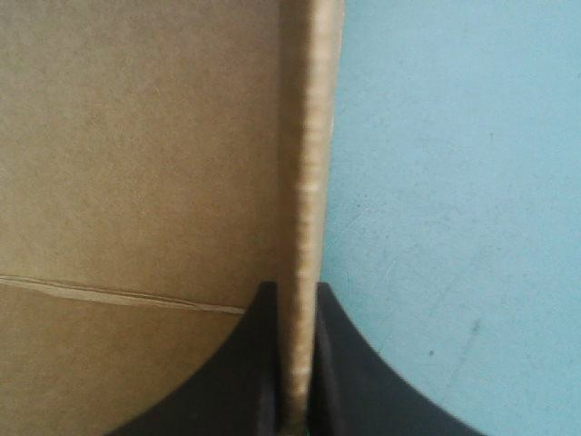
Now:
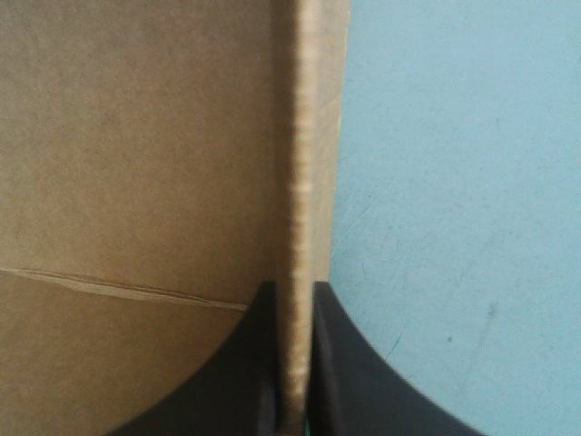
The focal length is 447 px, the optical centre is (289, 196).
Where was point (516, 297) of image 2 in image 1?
[501, 314]
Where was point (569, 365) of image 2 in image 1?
[552, 386]
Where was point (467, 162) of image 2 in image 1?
[458, 175]
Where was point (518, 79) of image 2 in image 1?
[515, 94]
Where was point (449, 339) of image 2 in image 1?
[431, 353]
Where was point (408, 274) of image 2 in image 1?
[393, 286]
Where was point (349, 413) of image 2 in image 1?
on the gripper
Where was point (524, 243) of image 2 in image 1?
[512, 260]
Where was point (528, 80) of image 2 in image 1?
[525, 96]
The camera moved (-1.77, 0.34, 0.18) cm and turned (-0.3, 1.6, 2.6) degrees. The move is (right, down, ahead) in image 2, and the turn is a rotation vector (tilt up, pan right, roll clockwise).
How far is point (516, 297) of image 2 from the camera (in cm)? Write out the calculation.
In image 1: (501, 314)
Lens distortion: small
Without the rotation = (501, 314) rotated by (0.3, -1.6, -2.6) degrees = (491, 301)
Shift in x = 491 − 516 = -25 px
Pixels from centre = 491 − 289 = 202 px
Depth = (focal length × move right − pixels from centre × move ahead) / shift = (447 × (-1.77) − 202 × 0.18) / (-25) = (-791.19 − 36.36) / (-25) = -827.55 / (-25) = 33.1 cm
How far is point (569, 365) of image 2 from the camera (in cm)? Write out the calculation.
In image 1: (552, 386)
Lens distortion: small
Without the rotation = (552, 386) rotated by (0.3, -1.6, -2.6) degrees = (543, 369)
Shift in x = 543 − 569 = -26 px
Pixels from centre = 543 − 289 = 254 px
Depth = (focal length × move right − pixels from centre × move ahead) / shift = (447 × (-1.77) − 254 × 0.18) / (-26) = (-791.19 − 45.72) / (-26) = -836.91 / (-26) = 32.2 cm
